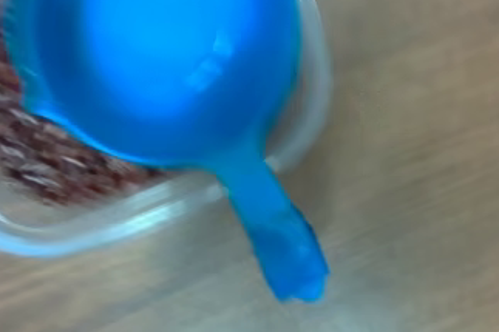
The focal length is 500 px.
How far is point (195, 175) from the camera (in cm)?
26.9
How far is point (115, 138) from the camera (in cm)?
19.3
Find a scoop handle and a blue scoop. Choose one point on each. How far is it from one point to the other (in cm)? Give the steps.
Scoop handle: at (278, 229), depth ≈ 20.8 cm
Blue scoop: at (155, 14), depth ≈ 20.2 cm
Offset in the image plane ≈ 10.0 cm
Depth offset = 20.8 − 20.2 = 0.6 cm
Total distance = √(offset in the image plane² + depth offset²) = √(10.0² + 0.6²) = 10.0 cm
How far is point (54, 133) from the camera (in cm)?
20.8
